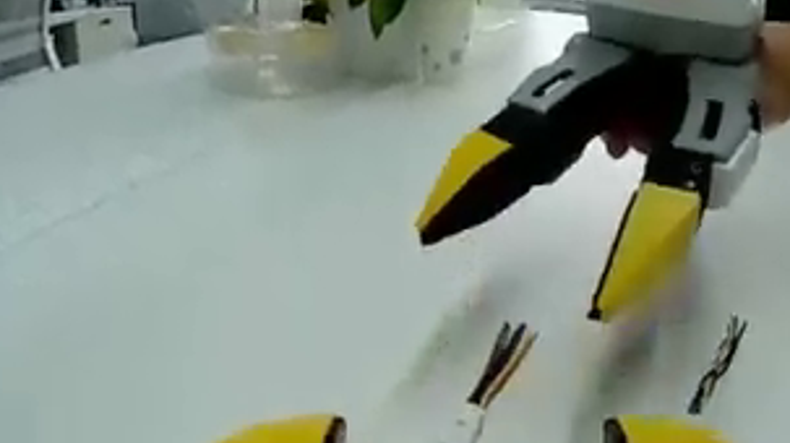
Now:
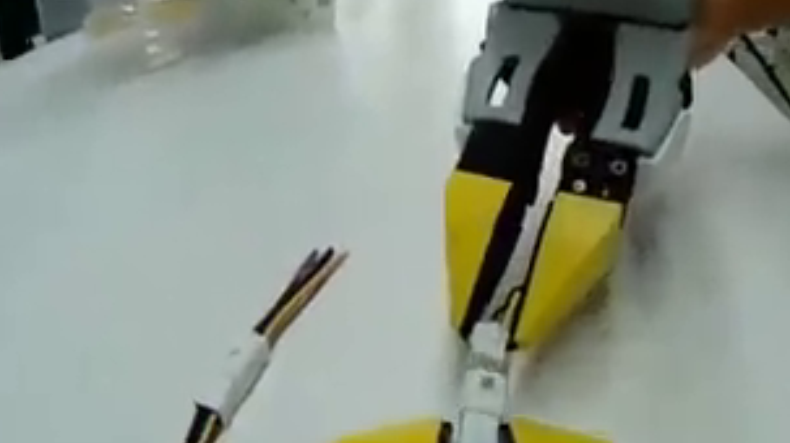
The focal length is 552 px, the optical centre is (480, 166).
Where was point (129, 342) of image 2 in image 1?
[311, 392]
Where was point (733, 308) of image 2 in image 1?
out of view
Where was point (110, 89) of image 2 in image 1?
[232, 108]
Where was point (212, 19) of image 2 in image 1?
[342, 56]
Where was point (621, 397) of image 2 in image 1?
out of view
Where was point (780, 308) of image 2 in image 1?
out of view
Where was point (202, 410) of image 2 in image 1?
out of view
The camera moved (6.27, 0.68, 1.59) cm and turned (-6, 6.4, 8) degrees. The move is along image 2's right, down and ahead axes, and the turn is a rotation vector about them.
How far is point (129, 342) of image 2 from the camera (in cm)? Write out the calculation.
In image 1: (311, 392)
Lens distortion: too large to triangulate
Depth: about 17.5 cm
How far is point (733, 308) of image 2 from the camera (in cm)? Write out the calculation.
In image 1: out of view, so can't triangulate
Depth: about 18.8 cm
